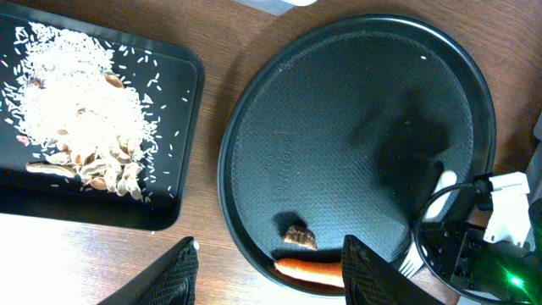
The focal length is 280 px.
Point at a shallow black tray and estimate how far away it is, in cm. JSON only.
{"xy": [364, 114], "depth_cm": 33.4}
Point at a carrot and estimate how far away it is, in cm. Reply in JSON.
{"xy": [317, 272], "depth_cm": 35.9}
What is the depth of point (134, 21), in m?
0.268
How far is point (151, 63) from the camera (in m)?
0.278
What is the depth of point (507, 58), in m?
0.355
